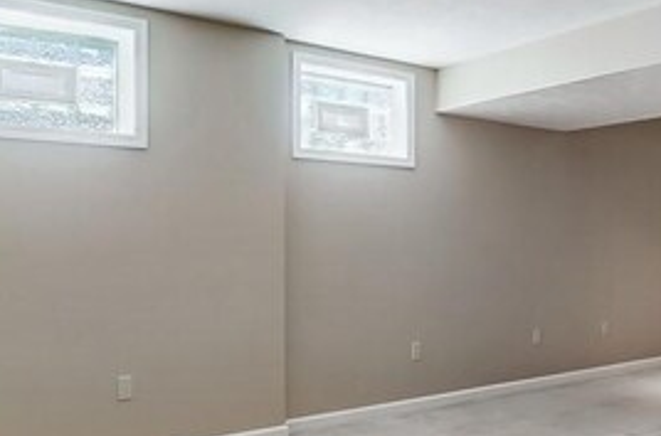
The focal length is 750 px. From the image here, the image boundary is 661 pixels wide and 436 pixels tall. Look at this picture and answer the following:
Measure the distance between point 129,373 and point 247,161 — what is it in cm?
144

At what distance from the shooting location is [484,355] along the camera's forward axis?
593cm

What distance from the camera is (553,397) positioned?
5.80m

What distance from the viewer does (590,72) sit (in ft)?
14.6

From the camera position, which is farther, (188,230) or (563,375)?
(563,375)

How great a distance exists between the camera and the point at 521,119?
5985mm

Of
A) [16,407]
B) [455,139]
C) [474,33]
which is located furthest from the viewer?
[455,139]

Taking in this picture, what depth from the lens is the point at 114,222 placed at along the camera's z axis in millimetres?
4258

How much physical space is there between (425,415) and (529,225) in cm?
194

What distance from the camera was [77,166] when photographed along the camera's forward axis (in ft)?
13.6

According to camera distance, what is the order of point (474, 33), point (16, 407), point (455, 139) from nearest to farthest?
1. point (16, 407)
2. point (474, 33)
3. point (455, 139)

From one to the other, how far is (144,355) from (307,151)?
1.70m

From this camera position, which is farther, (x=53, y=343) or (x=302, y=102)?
(x=302, y=102)

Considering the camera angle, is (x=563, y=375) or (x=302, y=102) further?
(x=563, y=375)

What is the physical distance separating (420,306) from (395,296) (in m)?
0.25

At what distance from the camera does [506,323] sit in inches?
240

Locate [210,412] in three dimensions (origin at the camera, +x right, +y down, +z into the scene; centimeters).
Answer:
(-70, 117, 449)

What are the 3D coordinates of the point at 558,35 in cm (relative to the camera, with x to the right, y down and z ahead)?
(144, -114, 468)

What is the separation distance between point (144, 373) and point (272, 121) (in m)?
1.71

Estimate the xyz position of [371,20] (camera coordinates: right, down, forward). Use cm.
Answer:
(26, -116, 451)

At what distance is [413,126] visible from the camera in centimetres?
556

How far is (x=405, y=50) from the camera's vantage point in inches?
204

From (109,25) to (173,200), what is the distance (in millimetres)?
1017
